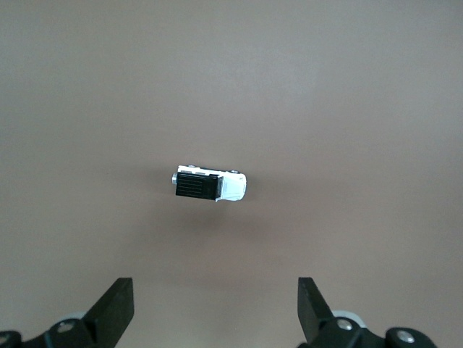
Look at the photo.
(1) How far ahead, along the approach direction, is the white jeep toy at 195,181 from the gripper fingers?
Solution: 0.317m
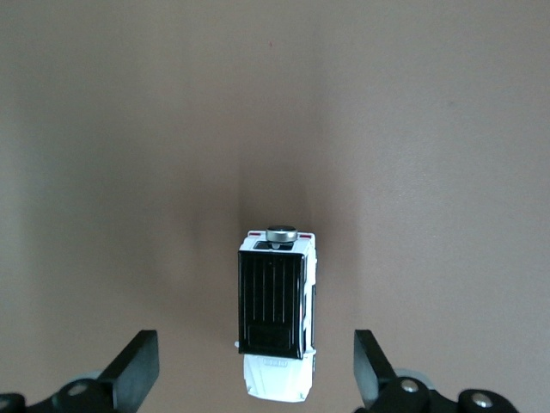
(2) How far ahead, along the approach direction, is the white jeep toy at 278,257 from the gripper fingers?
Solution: 0.045m
